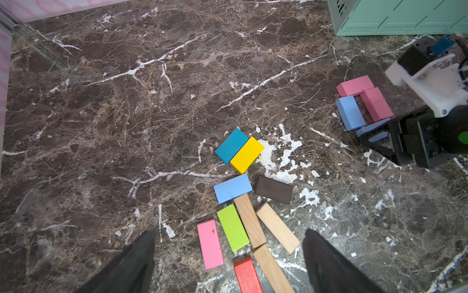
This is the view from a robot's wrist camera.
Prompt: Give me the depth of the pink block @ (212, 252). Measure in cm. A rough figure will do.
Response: 25 centimetres

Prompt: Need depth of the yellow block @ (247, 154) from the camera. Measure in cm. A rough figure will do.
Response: 29 centimetres

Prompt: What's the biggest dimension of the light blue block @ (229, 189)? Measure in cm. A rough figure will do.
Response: 6 centimetres

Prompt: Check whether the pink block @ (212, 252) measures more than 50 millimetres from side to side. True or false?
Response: False

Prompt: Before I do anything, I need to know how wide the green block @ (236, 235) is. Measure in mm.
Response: 30 millimetres

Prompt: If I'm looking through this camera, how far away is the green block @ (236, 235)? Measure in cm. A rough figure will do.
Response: 26 centimetres

